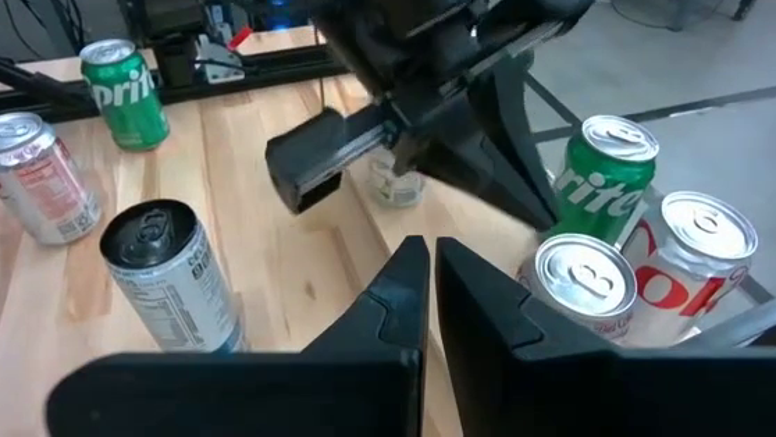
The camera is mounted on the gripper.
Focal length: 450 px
How much is the width of the green can seen at (117, 75) in m?

0.065 m

Give me the longest visible dimension of the green can seen at (117, 75). (in m)

0.133 m

Now determine: the green can seen at (117, 75) or the silver-topped metal can seen at (577, 276), which is farther from the camera?

the green can

